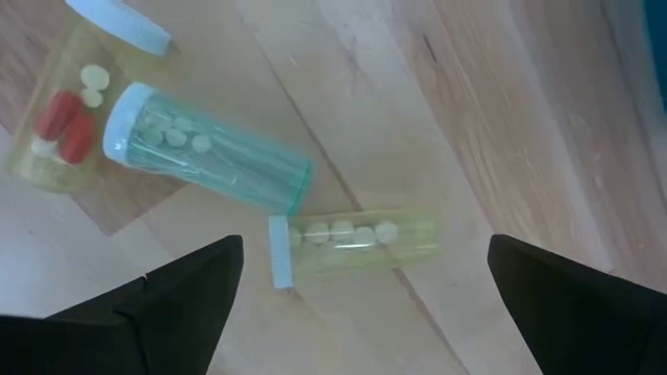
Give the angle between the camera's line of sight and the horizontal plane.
73°
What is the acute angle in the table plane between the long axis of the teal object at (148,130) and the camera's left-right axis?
27°
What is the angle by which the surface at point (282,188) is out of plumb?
80°
